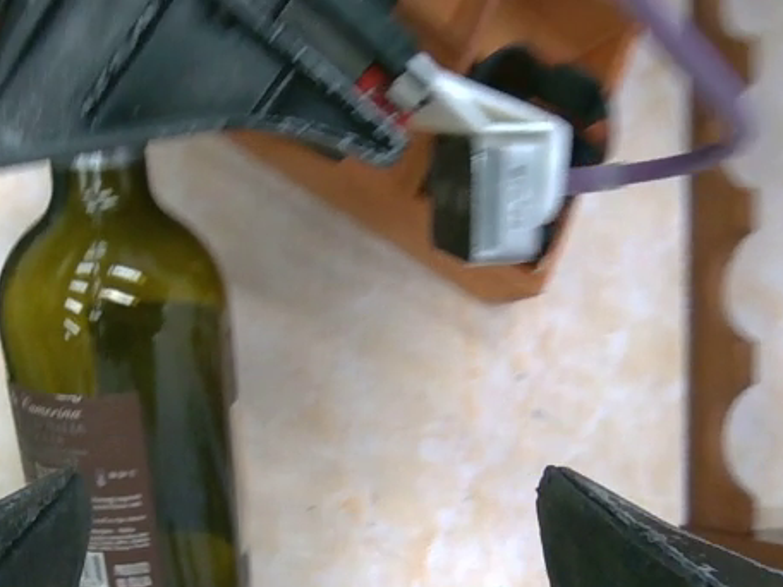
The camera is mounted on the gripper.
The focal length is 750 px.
### how far is the hand from the bottle at (109,292) at the finger tips
Report lengths in centimetres.
11.2cm

